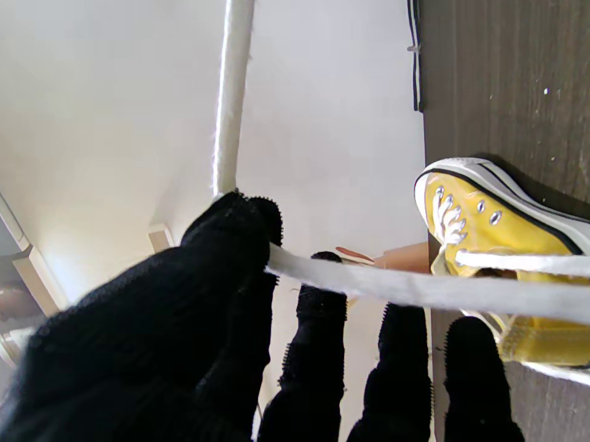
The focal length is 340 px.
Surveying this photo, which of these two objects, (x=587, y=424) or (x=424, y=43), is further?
(x=424, y=43)

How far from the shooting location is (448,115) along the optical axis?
0.310 metres

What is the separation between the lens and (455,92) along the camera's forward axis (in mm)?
289

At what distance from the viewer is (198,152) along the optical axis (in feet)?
1.407

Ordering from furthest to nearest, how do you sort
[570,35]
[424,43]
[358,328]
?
[358,328]
[424,43]
[570,35]

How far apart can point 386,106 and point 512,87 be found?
0.758 feet

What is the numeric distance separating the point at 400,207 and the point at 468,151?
0.651ft

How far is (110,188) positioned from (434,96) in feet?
1.292

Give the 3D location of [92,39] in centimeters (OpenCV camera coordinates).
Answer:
(-22.0, -19.6, 37.4)

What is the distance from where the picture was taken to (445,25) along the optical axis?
0.288 m

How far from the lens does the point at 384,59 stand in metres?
0.410

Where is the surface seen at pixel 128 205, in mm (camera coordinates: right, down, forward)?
(-218, -20, 442)

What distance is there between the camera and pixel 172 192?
442 millimetres

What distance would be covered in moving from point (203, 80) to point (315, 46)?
136 mm

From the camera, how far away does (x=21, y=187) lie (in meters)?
0.422

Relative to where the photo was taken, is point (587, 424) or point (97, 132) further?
point (97, 132)

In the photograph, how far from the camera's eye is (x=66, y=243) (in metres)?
0.452

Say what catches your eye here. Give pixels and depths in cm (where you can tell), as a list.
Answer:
- white lace [439, 295]
- shoe [507, 240]: 16.8 cm
